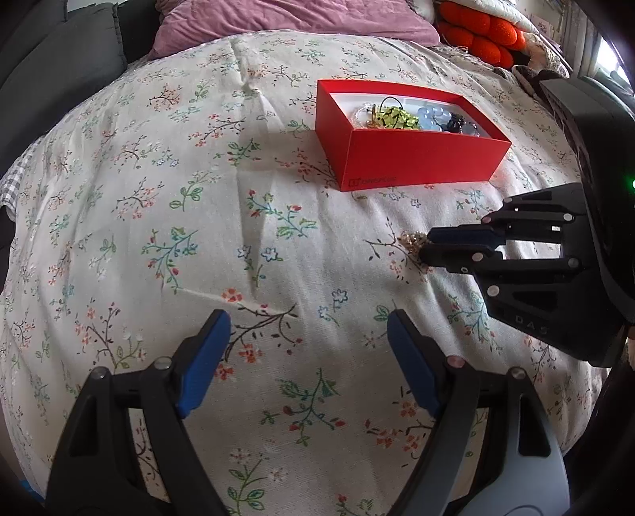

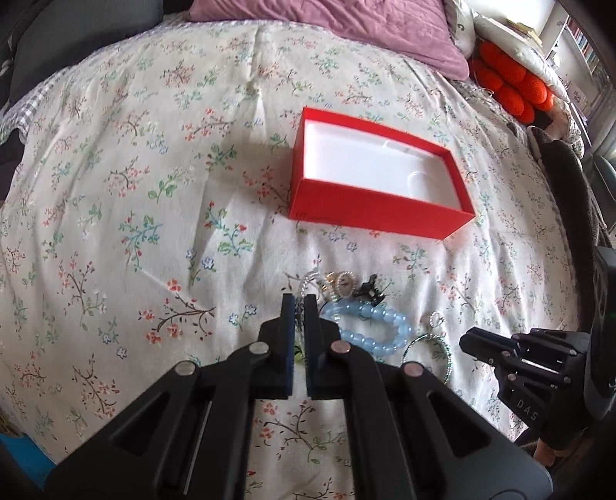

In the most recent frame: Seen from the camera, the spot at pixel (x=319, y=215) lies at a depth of 19.9 cm.
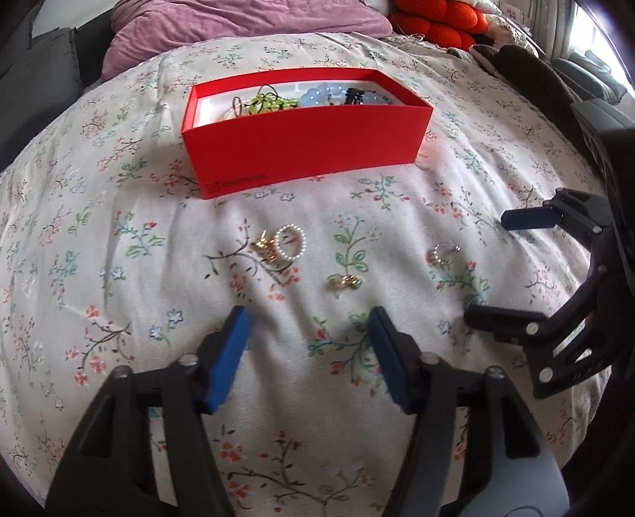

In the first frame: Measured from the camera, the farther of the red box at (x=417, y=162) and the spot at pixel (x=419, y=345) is the red box at (x=417, y=162).
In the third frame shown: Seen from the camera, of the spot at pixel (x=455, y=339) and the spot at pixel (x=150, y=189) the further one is the spot at pixel (x=150, y=189).
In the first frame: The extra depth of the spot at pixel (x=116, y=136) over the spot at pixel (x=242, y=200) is 7.0 cm.
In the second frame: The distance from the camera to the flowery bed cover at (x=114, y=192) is 18.0 cm.
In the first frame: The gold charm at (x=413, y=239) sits 16.1 cm from the camera.
